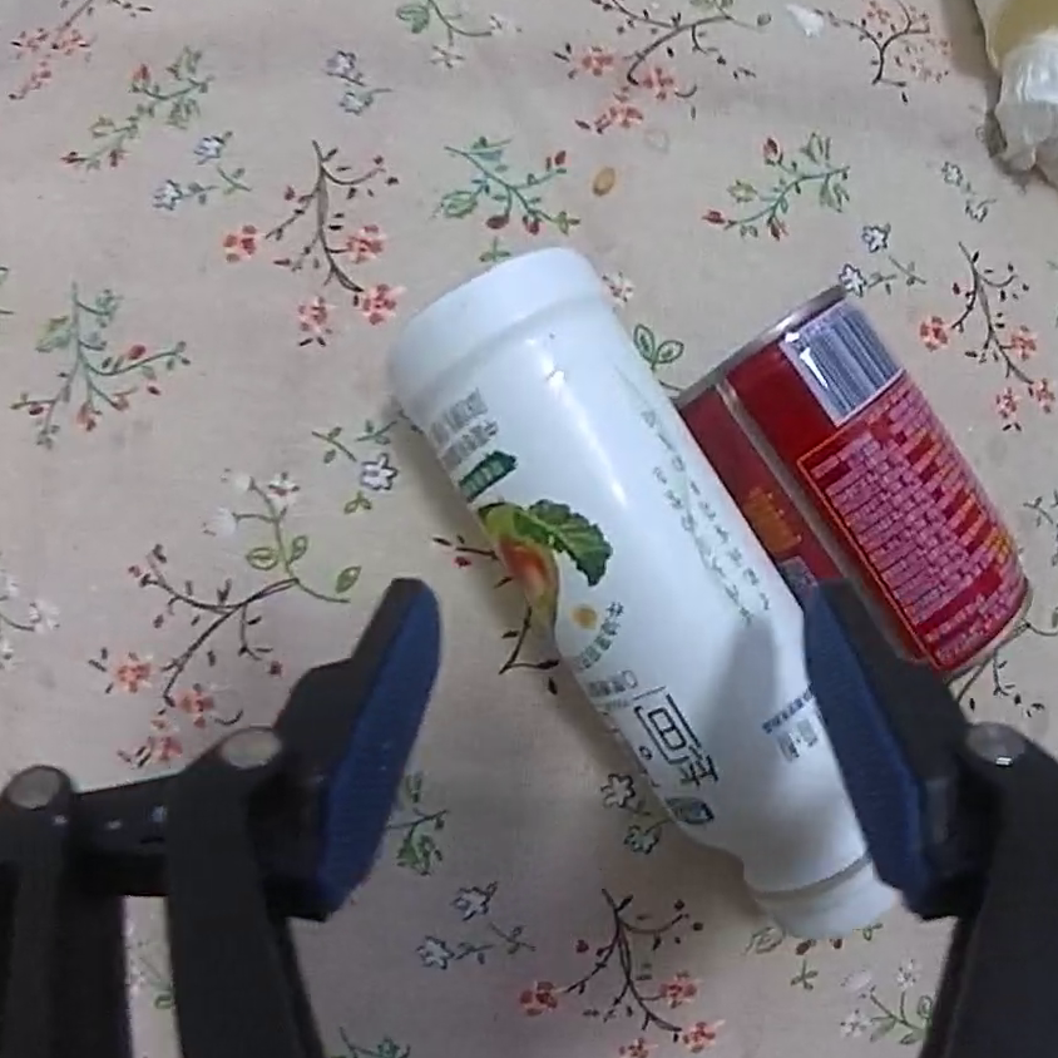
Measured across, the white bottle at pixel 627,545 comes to 1.7 inches.
